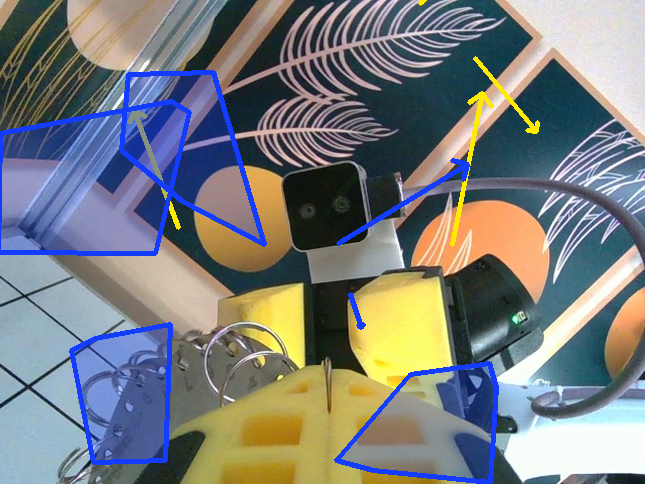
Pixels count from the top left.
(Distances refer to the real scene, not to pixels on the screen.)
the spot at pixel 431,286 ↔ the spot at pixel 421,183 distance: 53.6 cm
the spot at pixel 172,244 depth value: 67.1 cm
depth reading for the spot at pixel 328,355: 19.1 cm
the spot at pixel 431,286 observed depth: 12.8 cm
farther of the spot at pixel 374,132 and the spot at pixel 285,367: the spot at pixel 374,132
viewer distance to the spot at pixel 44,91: 48.1 cm
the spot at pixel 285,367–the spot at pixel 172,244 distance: 59.4 cm
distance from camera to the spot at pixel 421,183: 63.7 cm
